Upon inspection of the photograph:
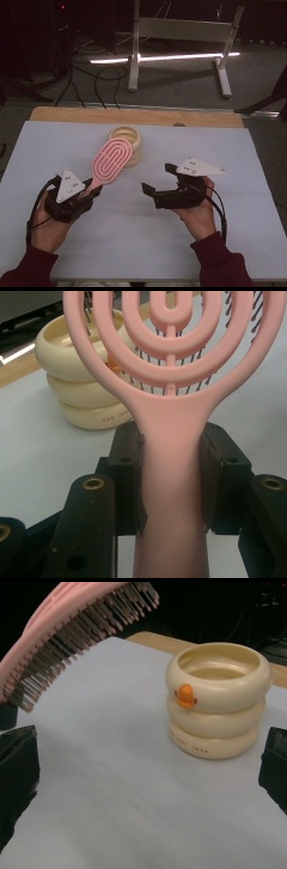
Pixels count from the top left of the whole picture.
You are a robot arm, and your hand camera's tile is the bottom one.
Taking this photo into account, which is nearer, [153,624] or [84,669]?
[84,669]

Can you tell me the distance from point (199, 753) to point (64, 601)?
0.206 metres

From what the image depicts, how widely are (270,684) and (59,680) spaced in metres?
0.353

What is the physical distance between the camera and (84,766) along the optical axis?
0.997ft

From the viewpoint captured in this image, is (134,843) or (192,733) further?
(192,733)

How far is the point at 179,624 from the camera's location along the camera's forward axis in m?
1.548

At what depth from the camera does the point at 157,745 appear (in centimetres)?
31.9

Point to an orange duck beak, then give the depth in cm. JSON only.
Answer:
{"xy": [187, 694], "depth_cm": 24.2}

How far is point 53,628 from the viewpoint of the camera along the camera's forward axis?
0.139m

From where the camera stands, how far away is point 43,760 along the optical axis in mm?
317

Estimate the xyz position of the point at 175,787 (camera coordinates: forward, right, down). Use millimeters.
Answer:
(271, 32, 63)

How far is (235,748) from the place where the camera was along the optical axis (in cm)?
27.8

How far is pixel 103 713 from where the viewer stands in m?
0.381

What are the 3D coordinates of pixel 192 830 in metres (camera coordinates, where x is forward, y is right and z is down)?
(0.236, 0.043, 0.093)

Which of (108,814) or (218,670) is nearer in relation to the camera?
(108,814)

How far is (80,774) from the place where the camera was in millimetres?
296

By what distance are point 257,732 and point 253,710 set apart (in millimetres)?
46

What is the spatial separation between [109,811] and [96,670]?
11.77 inches

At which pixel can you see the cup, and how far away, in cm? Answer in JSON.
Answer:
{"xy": [216, 699], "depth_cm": 23.6}
